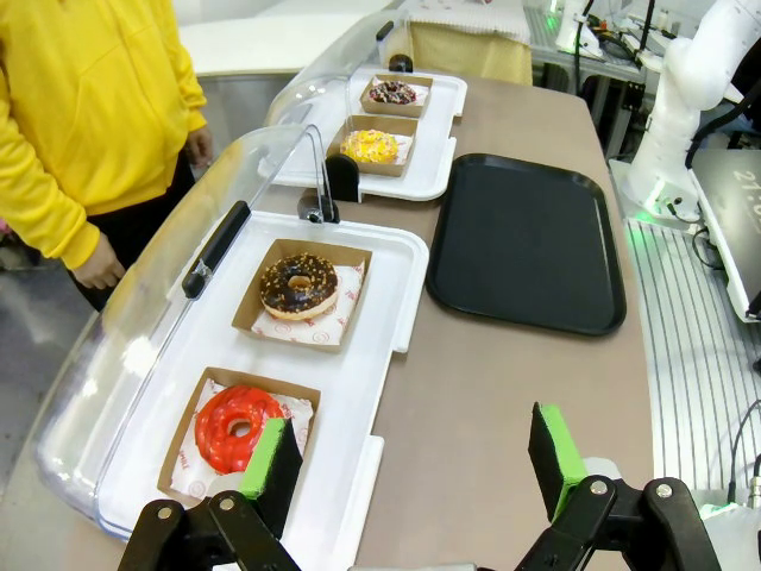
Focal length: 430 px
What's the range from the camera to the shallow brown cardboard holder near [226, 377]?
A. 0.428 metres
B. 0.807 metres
A
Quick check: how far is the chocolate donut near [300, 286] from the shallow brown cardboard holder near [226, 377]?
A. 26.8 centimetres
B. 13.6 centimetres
B
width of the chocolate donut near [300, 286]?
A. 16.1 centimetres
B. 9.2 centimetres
B
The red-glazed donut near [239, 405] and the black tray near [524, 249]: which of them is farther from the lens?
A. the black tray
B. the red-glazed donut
A
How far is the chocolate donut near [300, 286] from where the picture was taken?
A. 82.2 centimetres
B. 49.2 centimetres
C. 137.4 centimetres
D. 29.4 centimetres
B
